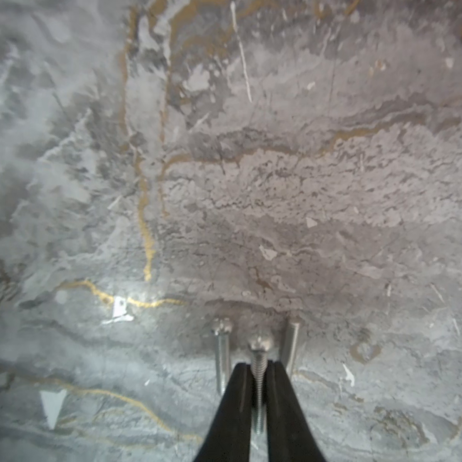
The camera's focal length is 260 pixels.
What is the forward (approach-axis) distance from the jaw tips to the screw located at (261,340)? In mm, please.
13 millimetres.
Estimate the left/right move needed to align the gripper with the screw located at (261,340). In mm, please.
Left by 1 millimetre.
